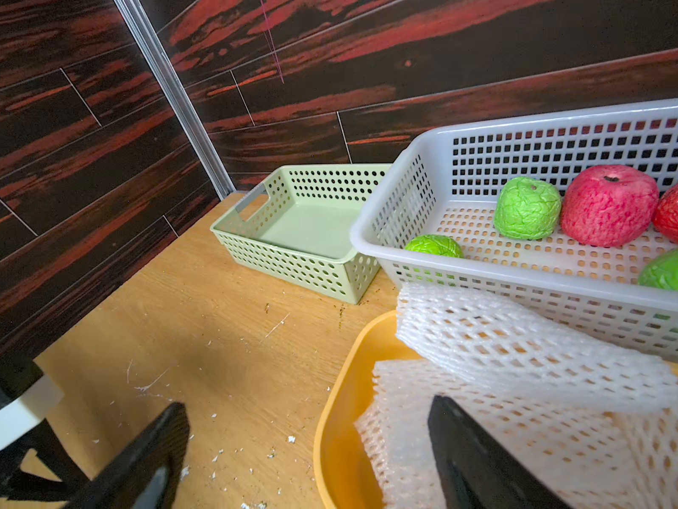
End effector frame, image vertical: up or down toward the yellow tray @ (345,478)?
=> down
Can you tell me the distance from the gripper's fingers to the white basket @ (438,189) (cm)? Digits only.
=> 42.8
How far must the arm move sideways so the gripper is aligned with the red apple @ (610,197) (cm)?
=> 29.3 right
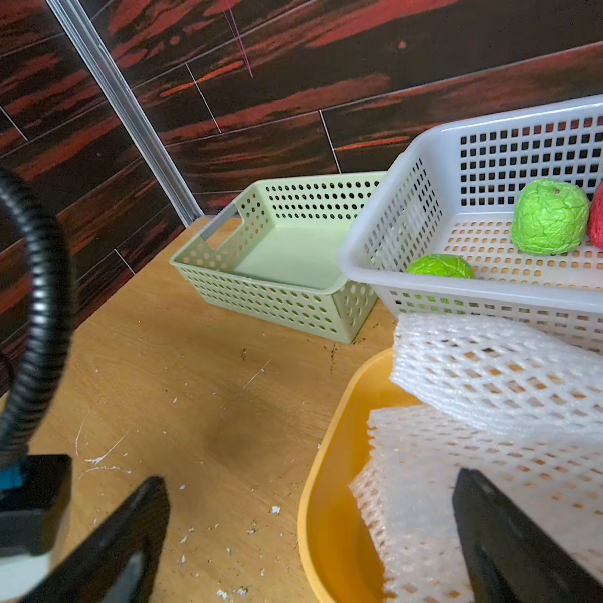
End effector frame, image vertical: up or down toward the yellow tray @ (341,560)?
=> down
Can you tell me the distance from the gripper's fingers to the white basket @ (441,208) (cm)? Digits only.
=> 41.4
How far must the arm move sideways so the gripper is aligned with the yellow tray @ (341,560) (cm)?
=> 2.1 right
